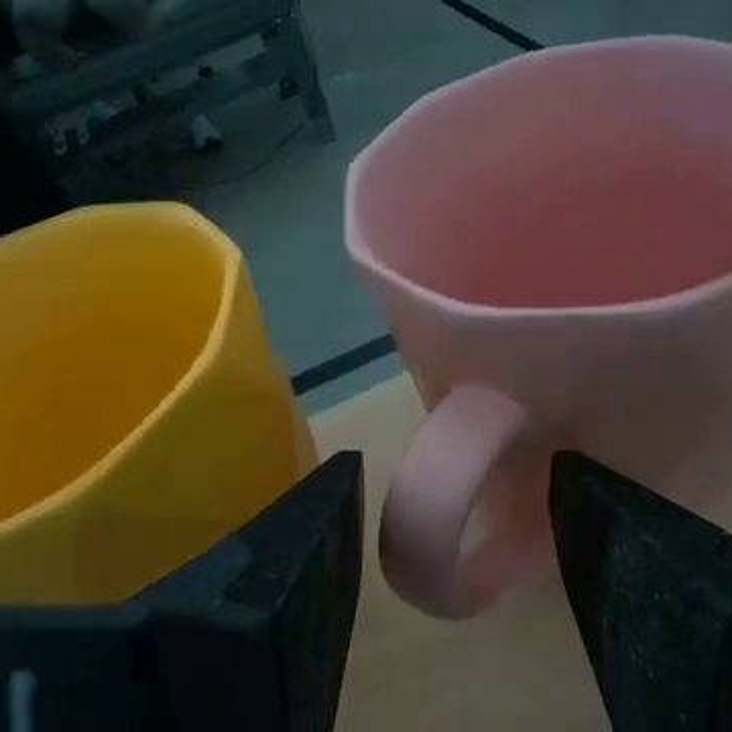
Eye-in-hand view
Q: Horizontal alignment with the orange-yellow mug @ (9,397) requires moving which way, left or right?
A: left
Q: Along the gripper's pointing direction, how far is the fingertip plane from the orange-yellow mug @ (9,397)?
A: 3.9 cm
